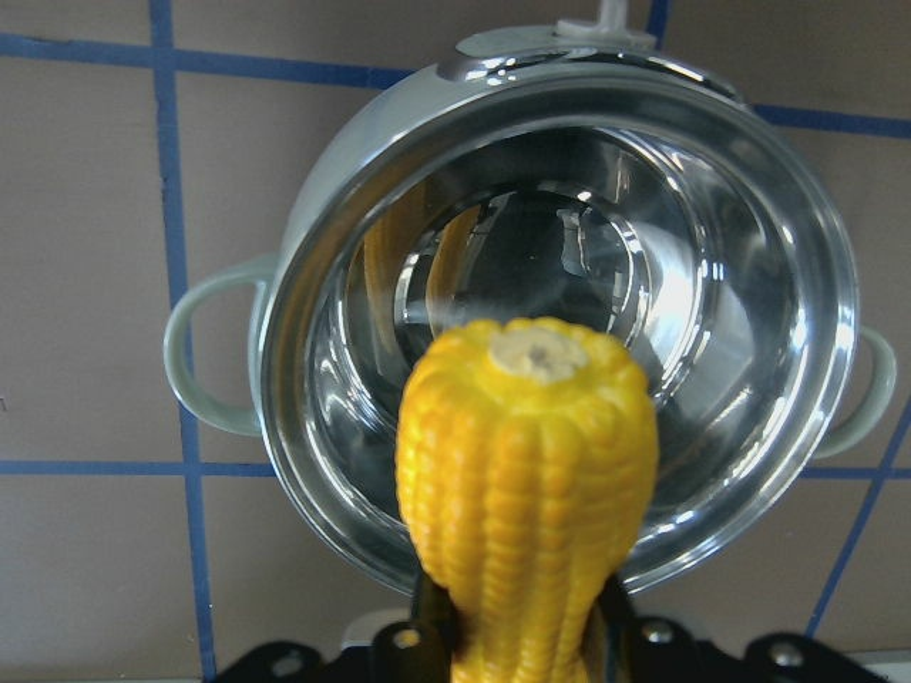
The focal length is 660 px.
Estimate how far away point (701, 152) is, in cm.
24.0
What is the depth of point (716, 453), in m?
0.32
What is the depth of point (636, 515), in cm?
12.1
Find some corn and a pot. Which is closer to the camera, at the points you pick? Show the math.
Corn: pixel (527, 451), depth ≈ 10.6 cm
Pot: pixel (584, 178), depth ≈ 31.6 cm
Compare the depths: 10.6 < 31.6
Closer: corn
